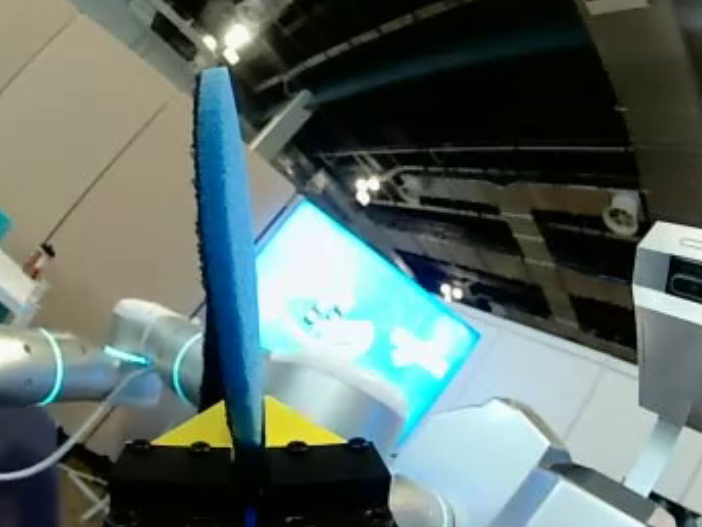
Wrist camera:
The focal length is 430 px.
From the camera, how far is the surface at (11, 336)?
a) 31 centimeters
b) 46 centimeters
a
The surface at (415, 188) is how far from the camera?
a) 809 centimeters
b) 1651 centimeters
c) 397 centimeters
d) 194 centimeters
a
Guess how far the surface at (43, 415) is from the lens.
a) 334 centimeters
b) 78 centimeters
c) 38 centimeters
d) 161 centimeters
b
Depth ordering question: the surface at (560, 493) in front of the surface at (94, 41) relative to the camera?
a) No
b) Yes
b
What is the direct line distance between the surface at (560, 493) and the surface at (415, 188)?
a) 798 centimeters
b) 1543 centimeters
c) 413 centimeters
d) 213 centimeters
a
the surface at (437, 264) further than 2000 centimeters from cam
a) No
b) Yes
a
